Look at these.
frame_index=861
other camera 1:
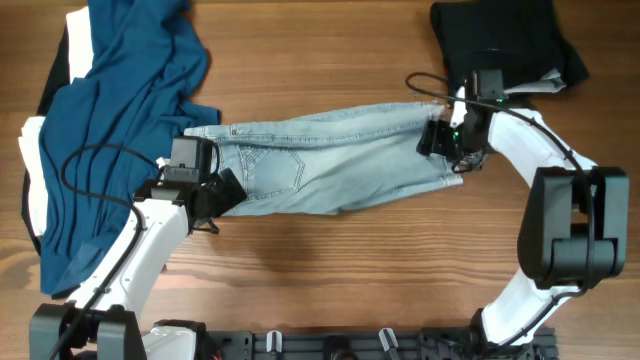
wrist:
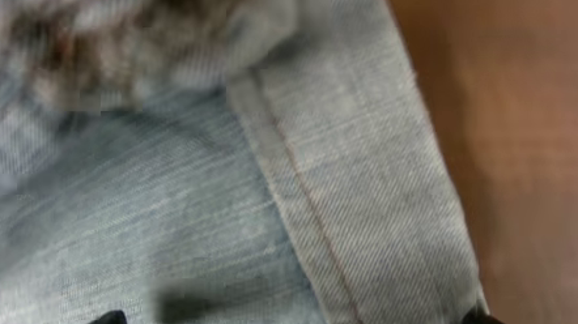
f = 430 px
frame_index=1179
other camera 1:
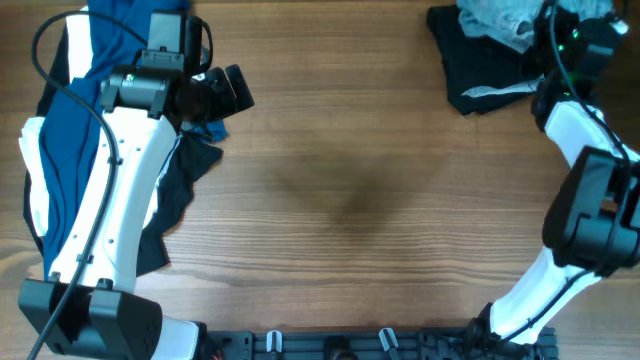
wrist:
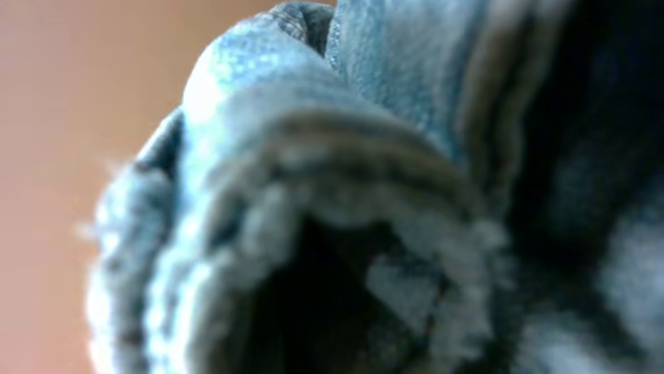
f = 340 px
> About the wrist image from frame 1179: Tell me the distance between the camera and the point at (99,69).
247 mm
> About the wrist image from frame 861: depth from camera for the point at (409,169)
81 mm
